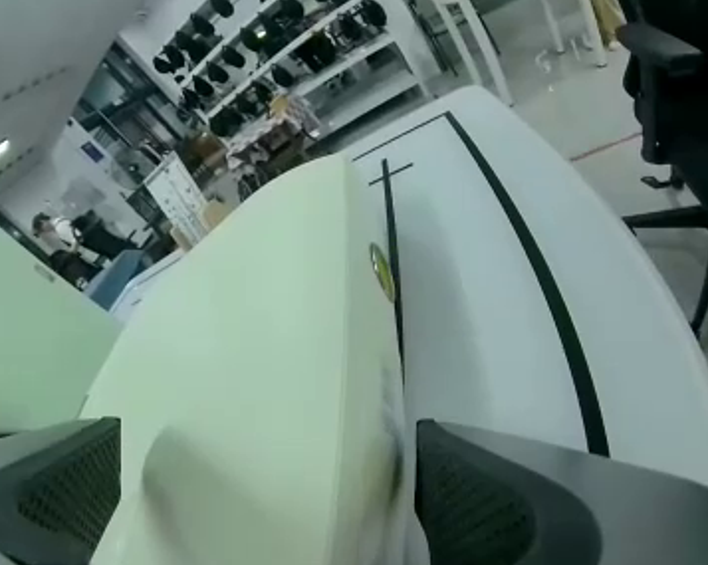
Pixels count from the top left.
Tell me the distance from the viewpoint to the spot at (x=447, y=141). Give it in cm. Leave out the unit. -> 26.6
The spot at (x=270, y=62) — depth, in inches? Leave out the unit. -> 87.2
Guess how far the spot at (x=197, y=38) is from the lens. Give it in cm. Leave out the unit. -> 201.8
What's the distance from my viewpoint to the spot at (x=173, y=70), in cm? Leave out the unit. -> 215.5
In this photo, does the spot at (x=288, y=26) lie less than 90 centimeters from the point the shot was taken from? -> no
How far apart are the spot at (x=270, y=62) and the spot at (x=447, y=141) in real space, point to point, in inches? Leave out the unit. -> 108.7
